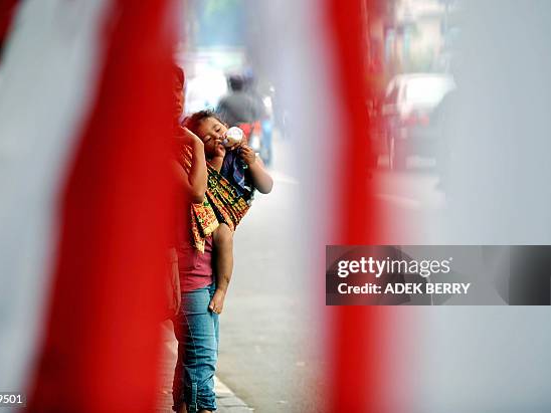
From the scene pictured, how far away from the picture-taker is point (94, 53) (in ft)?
28.1

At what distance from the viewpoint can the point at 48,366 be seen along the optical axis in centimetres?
863

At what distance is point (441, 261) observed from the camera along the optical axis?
9.15 metres

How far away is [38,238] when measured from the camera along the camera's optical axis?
8560mm

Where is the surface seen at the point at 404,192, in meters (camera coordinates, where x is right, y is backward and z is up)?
(0.40, -9.05, 0.04)

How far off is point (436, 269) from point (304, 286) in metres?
0.42

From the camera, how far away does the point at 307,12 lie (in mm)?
8861

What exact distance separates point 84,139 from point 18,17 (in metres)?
0.40

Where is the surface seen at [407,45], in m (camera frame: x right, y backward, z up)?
(0.40, -8.99, 0.49)

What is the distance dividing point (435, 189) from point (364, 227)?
31cm

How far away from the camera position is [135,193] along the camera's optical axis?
8654 millimetres

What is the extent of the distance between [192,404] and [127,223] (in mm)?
603

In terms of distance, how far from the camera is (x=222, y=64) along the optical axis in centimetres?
891

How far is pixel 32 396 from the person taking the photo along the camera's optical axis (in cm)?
865

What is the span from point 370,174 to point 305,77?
14.3 inches

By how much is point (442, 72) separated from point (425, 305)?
0.72m

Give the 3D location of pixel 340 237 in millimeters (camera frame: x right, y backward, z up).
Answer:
(197, -8994, -95)

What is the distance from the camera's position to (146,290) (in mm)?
8687
